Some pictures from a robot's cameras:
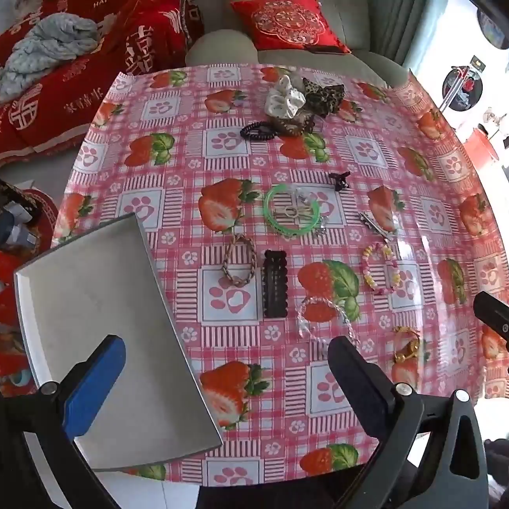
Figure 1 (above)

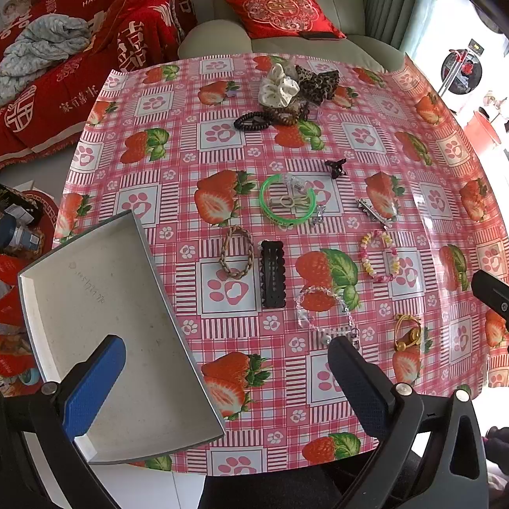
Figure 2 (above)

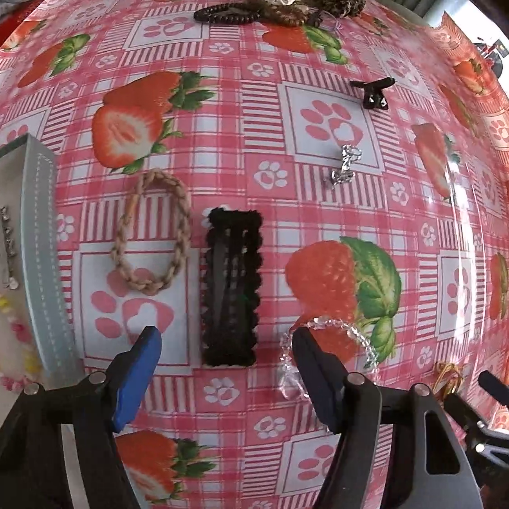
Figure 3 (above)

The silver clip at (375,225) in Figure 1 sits 30 cm from the camera.
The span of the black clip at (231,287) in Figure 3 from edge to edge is 3 cm.
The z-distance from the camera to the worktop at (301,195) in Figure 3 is 13 cm.
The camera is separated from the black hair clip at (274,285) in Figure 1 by 28 cm.
